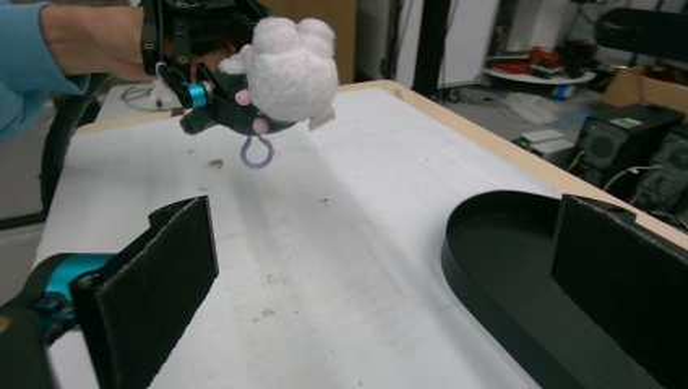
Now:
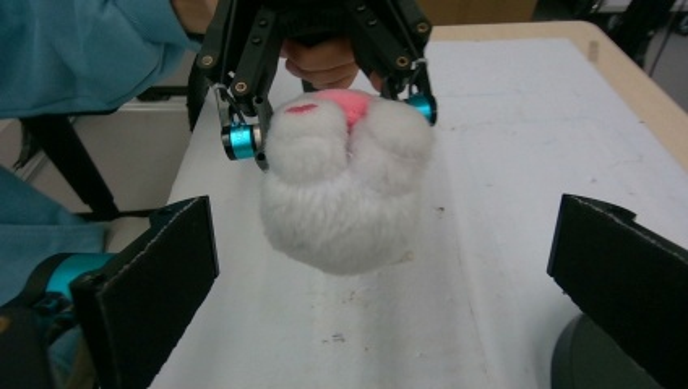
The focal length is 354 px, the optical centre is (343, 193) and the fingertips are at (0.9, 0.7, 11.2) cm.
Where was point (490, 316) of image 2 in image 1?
[389, 256]
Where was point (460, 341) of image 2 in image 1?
[372, 279]
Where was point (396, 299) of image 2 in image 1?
[310, 268]
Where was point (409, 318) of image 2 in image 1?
[326, 277]
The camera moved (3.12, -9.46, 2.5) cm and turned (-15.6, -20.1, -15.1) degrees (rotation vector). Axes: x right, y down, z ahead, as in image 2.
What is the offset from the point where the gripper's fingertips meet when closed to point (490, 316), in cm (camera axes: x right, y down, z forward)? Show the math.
In image 1: (389, 256)
Lens distortion: small
Without the rotation = (389, 256) rotated by (15.6, 20.1, 15.1) degrees = (517, 189)
Shift in y = 189 - 316 = -127 px
Pixels from centre = 189 - 193 = -4 px
Depth = (focal length × move down - pixels from centre × move ahead) / shift = (354 × (-9.46) - (-4) × 2.5) / (-127) = (-3348.84 - (-10)) / (-127) = -3338.84 / (-127) = 26.3 cm
Right of the camera = (x - centre x) × depth / focal length = (490 - 343) × 26.3 / 354 = 10.9 cm
Down from the camera = (y - centre y) × depth / focal length = (316 - 193) × 26.3 / 354 = 9.1 cm
Offset = (right, down, depth) - fingertips = (10.9, 9.1, 26.3) - (0.9, 0.7, 11.2) = (10.0, 8.4, 15.1) cm
Is that point where the fingertips would close? no
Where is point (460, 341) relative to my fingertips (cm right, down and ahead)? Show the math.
In image 1: (372, 279)
Lens distortion: small
Without the rotation = (372, 279) rotated by (15.6, 20.1, 15.1) degrees = (490, 206)
Shift in y = 206 - 341 = -135 px
Pixels from centre = 206 - 193 = 13 px
Depth = (focal length × move down - pixels from centre × move ahead) / shift = (354 × (-9.46) - 13 × 2.5) / (-135) = (-3348.84 - 32.5) / (-135) = -3381.34 / (-135) = 25.0 cm
Right of the camera = (x - centre x) × depth / focal length = (460 - 343) × 25.0 / 354 = 8.3 cm
Down from the camera = (y - centre y) × depth / focal length = (341 - 193) × 25.0 / 354 = 10.5 cm
Offset = (right, down, depth) - fingertips = (8.3, 10.5, 25.0) - (0.9, 0.7, 11.2) = (7.4, 9.8, 13.8) cm
Is that point where the fingertips would close? no
